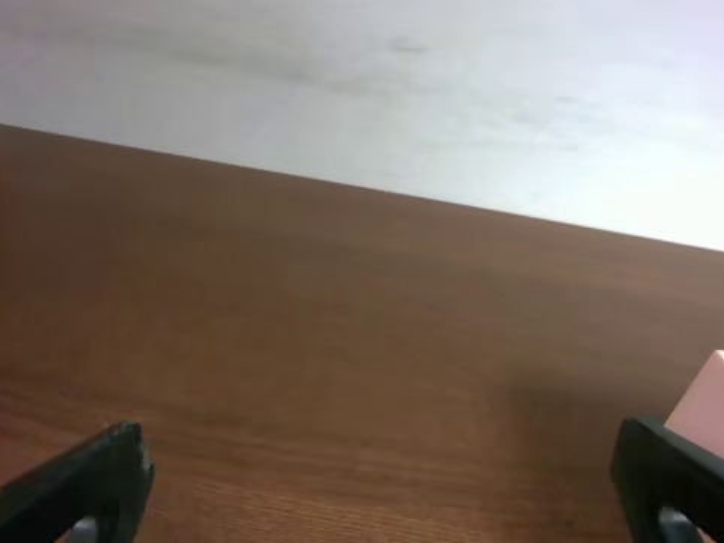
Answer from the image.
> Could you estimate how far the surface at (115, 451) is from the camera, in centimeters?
8.6
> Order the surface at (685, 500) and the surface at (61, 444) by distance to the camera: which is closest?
surface at (685, 500)
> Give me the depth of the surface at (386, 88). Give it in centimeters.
56.0
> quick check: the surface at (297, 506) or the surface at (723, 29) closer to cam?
surface at (297, 506)
